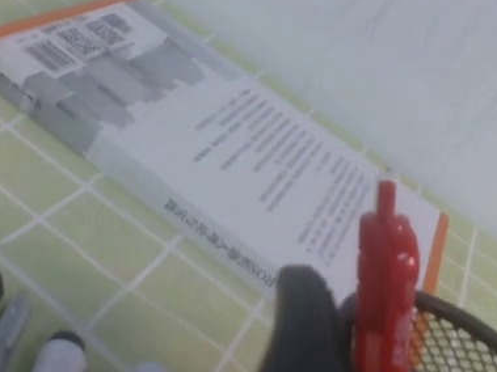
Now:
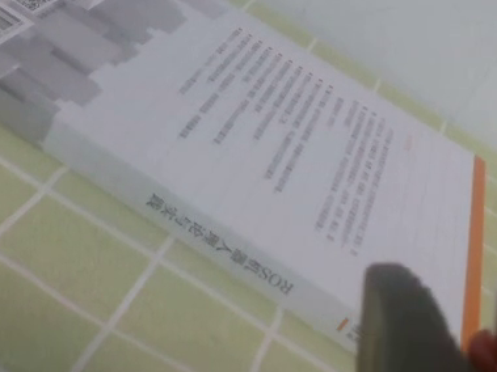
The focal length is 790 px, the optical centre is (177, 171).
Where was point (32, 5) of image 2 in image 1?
[84, 52]
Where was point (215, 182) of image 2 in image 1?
[220, 197]
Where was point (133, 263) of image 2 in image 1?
[150, 247]
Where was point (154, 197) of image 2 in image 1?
[170, 201]
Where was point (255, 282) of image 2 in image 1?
[245, 275]
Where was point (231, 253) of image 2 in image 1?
[228, 250]
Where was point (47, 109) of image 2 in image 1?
[93, 126]
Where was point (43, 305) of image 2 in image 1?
[82, 264]
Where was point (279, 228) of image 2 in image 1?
[268, 236]
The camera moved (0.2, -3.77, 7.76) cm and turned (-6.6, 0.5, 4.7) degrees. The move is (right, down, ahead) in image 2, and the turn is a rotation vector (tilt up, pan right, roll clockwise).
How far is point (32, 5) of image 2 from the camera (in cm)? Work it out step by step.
Same point in image 1: (84, 52)
Lens distortion: small
Corrected for the turn = (84, 52) rotated by (6.6, -0.5, -4.7) degrees = (61, -35)
Disparity in y = -35 − 5 = -40 px
Pixels from centre = -35 − 171 = -206 px
Depth = (focal length × move down − pixels from centre × move ahead) / disparity = (790 × (-3.77) − (-206) × 7.76) / (-40) = (-2978.3 − (-1598.56)) / (-40) = -1379.74 / (-40) = 34.5 cm
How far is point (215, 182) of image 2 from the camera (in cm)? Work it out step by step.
Same point in image 1: (220, 197)
Lens distortion: small
Corrected for the turn = (220, 197) rotated by (6.6, -0.5, -4.7) degrees = (211, 103)
Disparity in y = 103 − 182 = -79 px
Pixels from centre = 103 − 171 = -68 px
Depth = (focal length × move down − pixels from centre × move ahead) / disparity = (790 × (-3.77) − (-68) × 7.76) / (-79) = (-2978.3 − (-527.68)) / (-79) = -2450.62 / (-79) = 31.0 cm
